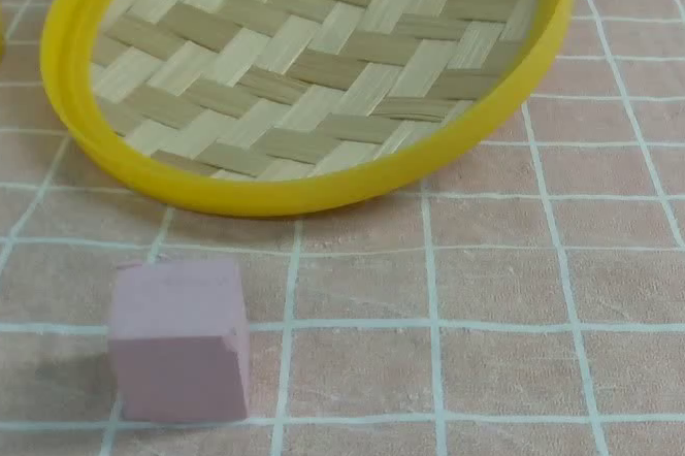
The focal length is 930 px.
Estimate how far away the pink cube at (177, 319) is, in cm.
27.1
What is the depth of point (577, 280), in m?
0.333
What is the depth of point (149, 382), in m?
0.262
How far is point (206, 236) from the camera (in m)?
0.339
